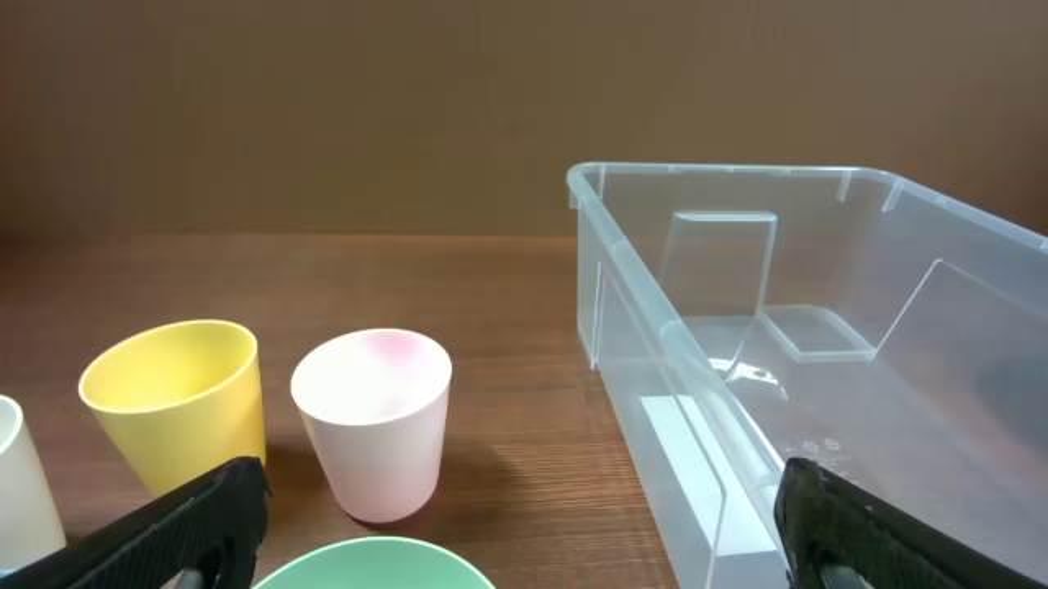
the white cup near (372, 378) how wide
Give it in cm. 6.5 cm
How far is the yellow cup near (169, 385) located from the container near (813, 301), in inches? 20.0 in
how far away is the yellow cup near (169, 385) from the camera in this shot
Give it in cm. 29.6 cm
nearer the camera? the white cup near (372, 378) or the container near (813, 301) The white cup
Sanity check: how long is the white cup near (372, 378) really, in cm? 9.7 cm
